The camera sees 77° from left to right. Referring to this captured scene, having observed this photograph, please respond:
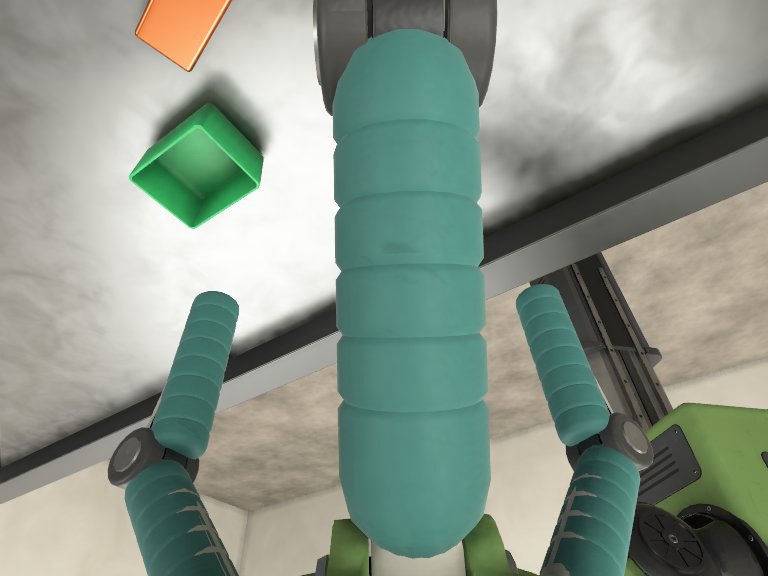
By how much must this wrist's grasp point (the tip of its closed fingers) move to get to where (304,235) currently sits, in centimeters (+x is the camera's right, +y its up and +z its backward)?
(-9.5, 4.7, -44.9)

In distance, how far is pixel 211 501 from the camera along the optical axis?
3517 mm

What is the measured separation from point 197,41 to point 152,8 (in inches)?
1.49

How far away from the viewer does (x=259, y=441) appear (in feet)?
9.512

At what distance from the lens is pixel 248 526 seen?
367.4 centimetres

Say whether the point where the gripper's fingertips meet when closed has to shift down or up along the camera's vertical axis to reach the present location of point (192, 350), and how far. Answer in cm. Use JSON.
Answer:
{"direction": "down", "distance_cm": 3.3}

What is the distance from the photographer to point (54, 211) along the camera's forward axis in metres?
0.542

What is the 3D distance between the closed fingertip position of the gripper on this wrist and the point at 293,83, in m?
0.370

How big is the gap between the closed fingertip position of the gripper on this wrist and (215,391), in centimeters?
6.2

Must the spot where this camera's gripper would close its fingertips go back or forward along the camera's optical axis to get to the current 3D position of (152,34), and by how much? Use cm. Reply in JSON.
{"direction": "forward", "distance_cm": 26.4}

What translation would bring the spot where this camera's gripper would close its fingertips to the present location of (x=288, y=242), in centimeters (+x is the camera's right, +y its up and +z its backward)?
(-11.6, 3.9, -45.7)

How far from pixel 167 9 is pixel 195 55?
3.7cm

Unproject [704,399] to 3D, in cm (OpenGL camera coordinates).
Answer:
(164.1, -57.1, -244.9)

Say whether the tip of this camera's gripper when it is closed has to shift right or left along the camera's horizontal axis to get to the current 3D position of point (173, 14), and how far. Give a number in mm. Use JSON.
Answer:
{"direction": "left", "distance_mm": 168}

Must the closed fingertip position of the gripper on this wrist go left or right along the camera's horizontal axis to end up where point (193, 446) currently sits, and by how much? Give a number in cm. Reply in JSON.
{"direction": "left", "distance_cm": 4.4}

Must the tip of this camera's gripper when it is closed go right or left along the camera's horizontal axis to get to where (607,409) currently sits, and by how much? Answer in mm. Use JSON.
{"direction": "right", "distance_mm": 59}

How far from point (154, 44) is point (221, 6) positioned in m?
0.068

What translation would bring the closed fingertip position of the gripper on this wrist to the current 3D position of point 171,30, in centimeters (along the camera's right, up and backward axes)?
(-17.3, 19.5, -26.3)

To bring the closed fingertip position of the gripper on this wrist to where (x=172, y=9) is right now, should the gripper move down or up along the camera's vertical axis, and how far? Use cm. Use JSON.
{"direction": "up", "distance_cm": 20.5}

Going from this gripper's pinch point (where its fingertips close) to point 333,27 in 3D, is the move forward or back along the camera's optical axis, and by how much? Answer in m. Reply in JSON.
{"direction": "back", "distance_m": 0.089}
